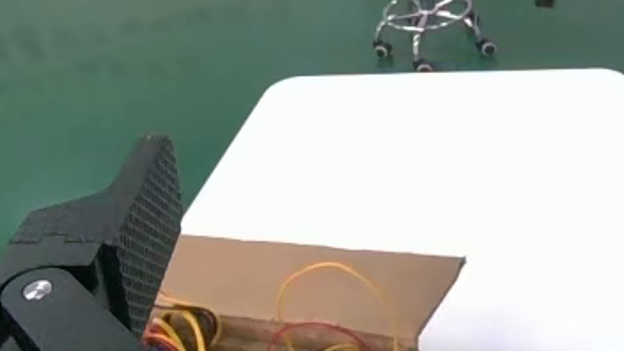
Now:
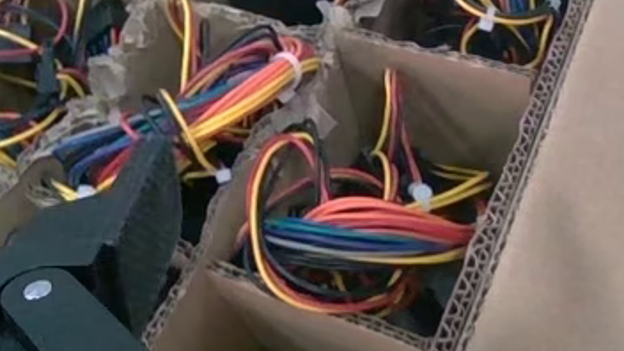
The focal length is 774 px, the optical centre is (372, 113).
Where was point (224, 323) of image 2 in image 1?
out of view
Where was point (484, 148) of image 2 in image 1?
out of view
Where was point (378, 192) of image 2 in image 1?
out of view
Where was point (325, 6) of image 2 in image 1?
out of view
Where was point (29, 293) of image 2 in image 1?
on the gripper
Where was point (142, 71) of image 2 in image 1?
out of view
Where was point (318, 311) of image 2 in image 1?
out of view
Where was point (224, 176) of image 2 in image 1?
out of view
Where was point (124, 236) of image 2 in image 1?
on the gripper
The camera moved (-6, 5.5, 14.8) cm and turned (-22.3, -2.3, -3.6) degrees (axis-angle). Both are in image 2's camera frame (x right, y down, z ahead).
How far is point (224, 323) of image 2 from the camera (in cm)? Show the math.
Same point in image 1: out of view, so can't triangulate
Depth by eye ≈ 25.3 cm
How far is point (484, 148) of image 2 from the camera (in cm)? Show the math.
Same point in image 1: out of view, so can't triangulate
Depth by eye ≈ 30.1 cm
